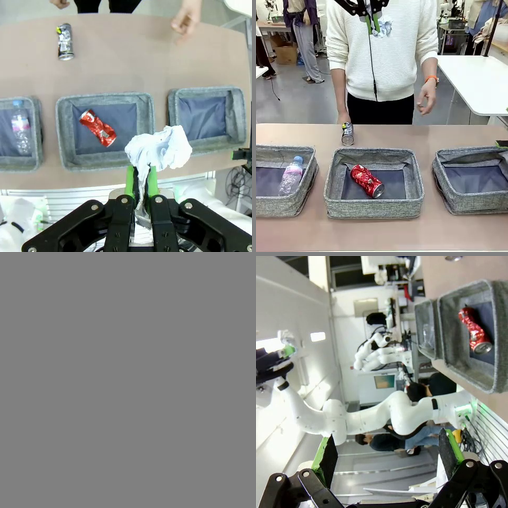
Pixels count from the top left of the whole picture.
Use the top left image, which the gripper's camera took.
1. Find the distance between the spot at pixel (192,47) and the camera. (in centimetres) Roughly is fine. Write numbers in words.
Sixty-four centimetres.
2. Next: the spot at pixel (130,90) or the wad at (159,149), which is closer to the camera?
The wad at (159,149).
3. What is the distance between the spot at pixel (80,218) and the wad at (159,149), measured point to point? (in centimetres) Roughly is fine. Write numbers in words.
Eight centimetres.
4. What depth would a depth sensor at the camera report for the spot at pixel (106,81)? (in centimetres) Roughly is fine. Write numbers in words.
Sixty centimetres.
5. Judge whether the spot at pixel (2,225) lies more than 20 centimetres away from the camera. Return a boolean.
True
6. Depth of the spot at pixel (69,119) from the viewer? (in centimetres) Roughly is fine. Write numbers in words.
Fifty-nine centimetres.
